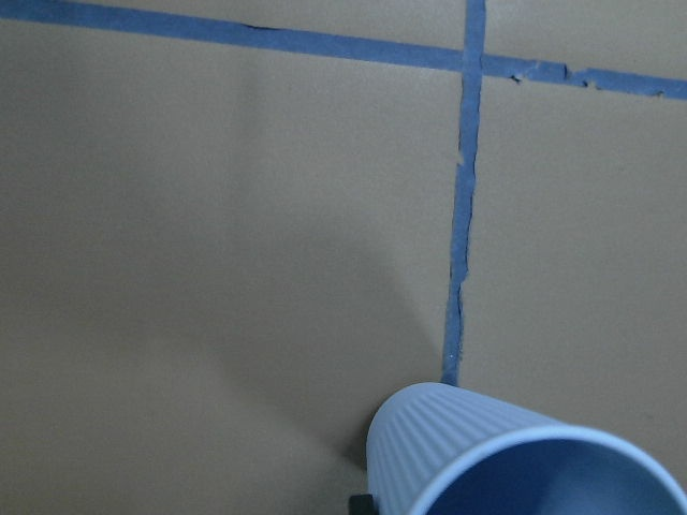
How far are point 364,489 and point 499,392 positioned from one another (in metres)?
0.078

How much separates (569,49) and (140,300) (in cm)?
22.8

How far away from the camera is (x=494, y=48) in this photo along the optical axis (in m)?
0.232

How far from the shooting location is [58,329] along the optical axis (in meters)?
0.206

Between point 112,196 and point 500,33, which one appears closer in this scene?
point 112,196

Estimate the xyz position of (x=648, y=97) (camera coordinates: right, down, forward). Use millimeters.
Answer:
(150, -81, 245)

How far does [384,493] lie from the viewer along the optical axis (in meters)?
0.175

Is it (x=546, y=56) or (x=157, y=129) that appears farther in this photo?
(x=546, y=56)

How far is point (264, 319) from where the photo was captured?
0.718 feet

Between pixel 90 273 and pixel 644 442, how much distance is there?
0.275m

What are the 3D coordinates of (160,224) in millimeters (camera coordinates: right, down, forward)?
(-77, -15, 211)

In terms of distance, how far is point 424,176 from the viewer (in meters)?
0.228

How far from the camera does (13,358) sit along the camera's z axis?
20.3 cm

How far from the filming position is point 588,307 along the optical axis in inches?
9.61

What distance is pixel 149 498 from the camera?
8.39 inches

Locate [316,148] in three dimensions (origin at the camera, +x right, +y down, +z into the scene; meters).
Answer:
(-0.012, -0.049, 0.220)

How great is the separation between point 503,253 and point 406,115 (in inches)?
3.11

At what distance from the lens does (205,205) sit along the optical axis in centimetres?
21.3

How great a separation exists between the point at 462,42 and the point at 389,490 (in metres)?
0.192

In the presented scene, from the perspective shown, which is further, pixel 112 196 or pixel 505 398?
pixel 505 398

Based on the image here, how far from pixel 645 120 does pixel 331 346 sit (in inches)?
7.46
